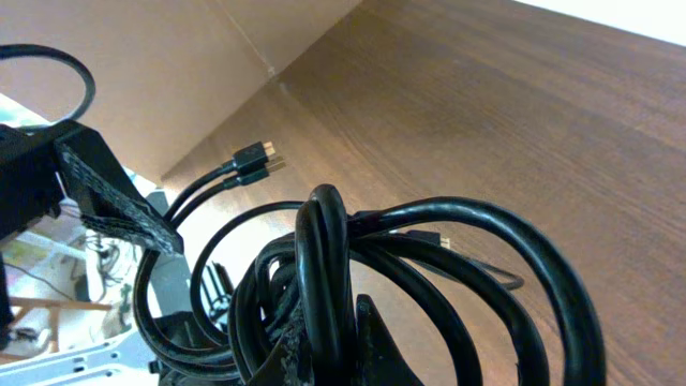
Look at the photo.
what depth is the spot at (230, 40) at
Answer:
About 76.6 centimetres
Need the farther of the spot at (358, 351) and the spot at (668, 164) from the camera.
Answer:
The spot at (668, 164)
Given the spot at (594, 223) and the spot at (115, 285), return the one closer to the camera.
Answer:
The spot at (594, 223)
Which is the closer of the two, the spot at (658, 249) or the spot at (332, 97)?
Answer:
The spot at (658, 249)
